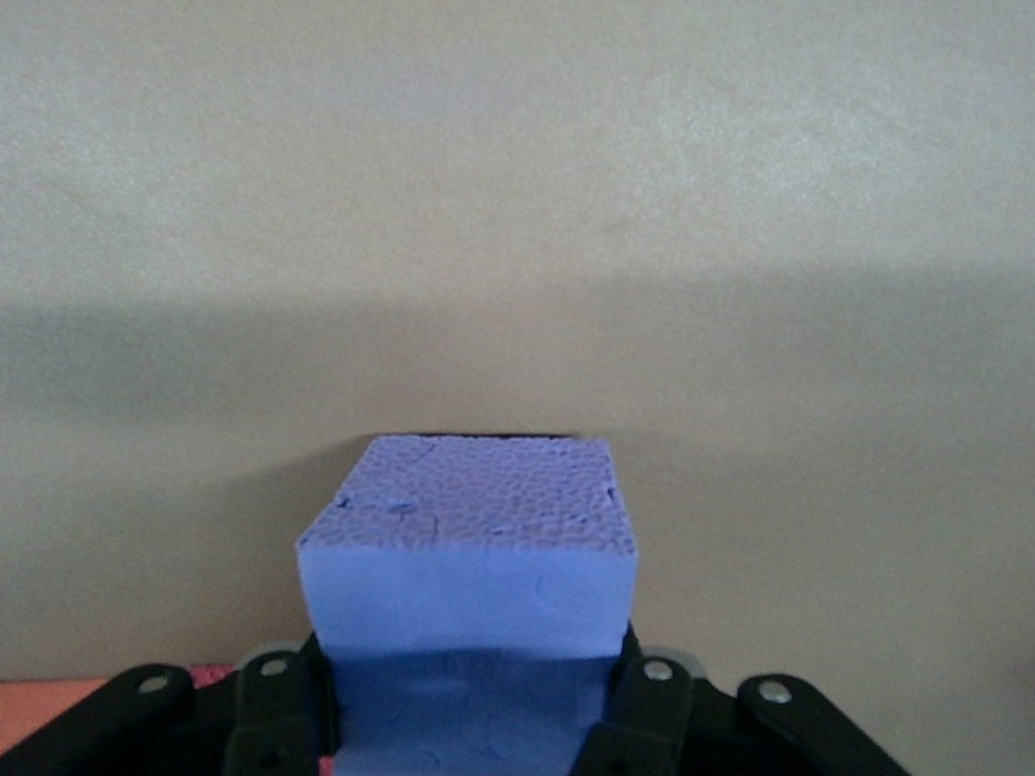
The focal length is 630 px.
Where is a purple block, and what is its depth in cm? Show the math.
Position in the image: (469, 561)
Edge pixels: (308, 606), (629, 606)
Apparent size = 629 − 308 = 321 px
True size ≈ 5.9 cm
Distance from the camera = focal length × true size ÷ apparent size = 630 × 5.9 ÷ 321 = 11.6 cm
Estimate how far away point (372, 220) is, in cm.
16.1
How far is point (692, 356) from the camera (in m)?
0.175
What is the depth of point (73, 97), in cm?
15.0
